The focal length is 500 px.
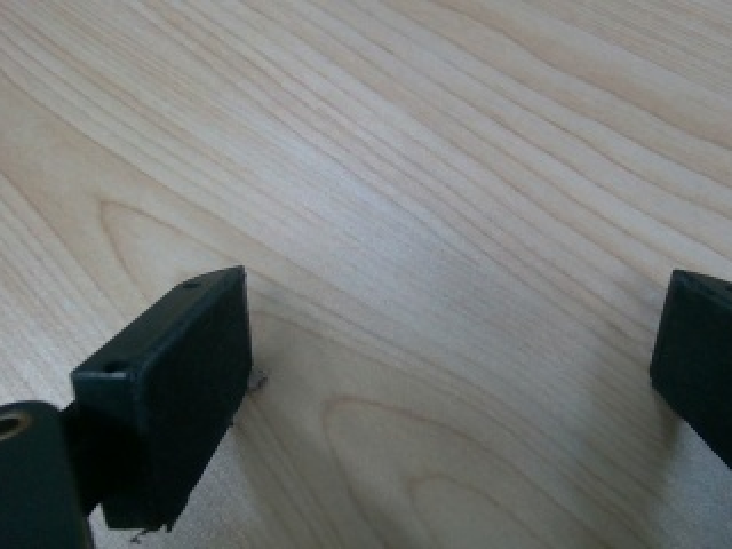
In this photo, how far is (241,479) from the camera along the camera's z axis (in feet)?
0.306

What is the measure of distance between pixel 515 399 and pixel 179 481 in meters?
0.061

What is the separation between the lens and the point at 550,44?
0.142 metres

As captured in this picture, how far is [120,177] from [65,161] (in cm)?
1.7

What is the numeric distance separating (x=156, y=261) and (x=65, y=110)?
60mm

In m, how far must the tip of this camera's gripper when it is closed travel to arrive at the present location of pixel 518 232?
0.024

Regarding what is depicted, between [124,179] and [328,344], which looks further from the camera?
[124,179]

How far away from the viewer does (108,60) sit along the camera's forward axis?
150mm

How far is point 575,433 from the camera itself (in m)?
0.092

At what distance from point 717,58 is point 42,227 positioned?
185 millimetres

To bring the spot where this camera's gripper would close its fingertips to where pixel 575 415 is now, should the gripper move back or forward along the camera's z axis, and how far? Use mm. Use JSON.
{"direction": "back", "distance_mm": 18}

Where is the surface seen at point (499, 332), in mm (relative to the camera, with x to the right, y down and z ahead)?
(28, 12, 102)

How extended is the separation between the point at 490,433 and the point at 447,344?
19 millimetres

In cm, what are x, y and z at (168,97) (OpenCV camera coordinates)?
(-5.4, -4.9, 14.1)

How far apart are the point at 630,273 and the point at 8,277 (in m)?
0.139

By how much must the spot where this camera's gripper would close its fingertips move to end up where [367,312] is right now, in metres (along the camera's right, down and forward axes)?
(-0.017, 0.002, -0.005)

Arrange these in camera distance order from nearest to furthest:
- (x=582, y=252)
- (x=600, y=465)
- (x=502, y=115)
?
(x=600, y=465), (x=582, y=252), (x=502, y=115)

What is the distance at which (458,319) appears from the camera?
104 mm

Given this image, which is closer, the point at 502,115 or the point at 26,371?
the point at 26,371

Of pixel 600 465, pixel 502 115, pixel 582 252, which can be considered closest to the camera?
pixel 600 465

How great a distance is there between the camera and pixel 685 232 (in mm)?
110

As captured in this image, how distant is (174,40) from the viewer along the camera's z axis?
152 millimetres

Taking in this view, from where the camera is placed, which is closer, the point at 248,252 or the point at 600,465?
the point at 600,465

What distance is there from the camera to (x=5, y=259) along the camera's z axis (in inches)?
4.71

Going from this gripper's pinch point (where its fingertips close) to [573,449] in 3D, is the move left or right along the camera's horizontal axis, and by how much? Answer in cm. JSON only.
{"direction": "right", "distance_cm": 2.2}

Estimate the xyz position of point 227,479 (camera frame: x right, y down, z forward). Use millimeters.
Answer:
(-25, 38, 94)

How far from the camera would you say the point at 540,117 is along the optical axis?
0.422 feet
